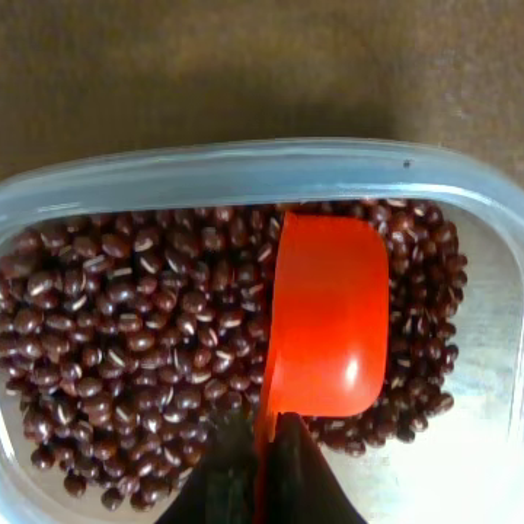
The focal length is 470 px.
distance left right from fingers to the dark red-brown beans at column 131, row 350? 3.9 centimeters to the left
lateral/vertical alignment correction for the red scoop at column 322, row 328 1.2 centimeters to the right, 1.2 centimeters up
How far should the end effector advance along its axis to be level with the dark red-brown beans at column 131, row 350? roughly 3.7 centimeters
What's the approach-axis offset to the red scoop at column 322, row 328 from the fingertips? roughly 2.0 centimeters
